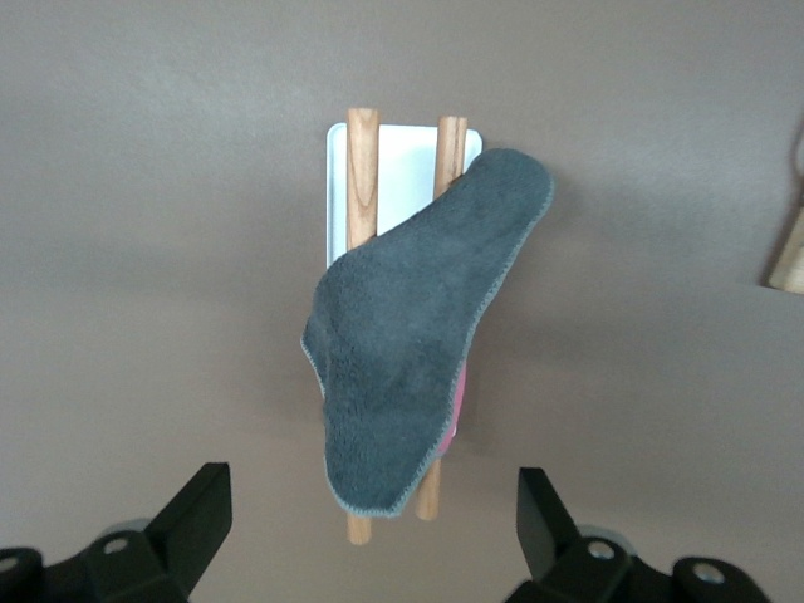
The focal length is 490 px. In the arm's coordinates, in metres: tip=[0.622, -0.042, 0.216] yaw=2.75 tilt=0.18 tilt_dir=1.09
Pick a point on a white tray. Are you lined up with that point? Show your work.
White tray: at (406, 145)
Where the gripper would land: (388, 384)
Error right in the image ≈ 0.010 m
Error up in the image ≈ 0.123 m
Image right, in the arm's axes = (cos(yaw), sin(yaw)) = (cos(2.75), sin(2.75)) = (-0.924, 0.382)
Image up, in the arm's axes = (-sin(yaw), cos(yaw)) = (-0.382, -0.924)
Move = error right · image right + error up · image up = 0.010 · (-0.924, 0.382) + 0.123 · (-0.382, -0.924) = (-0.056, -0.110) m
New position = tip + move = (0.622, -0.042) + (-0.056, -0.110) = (0.566, -0.152) m
Length of the move = √((-0.056)² + (-0.110)²) = 0.123 m
Lined up (within 0.02 m)? 0.123 ≥ 0.02, so no
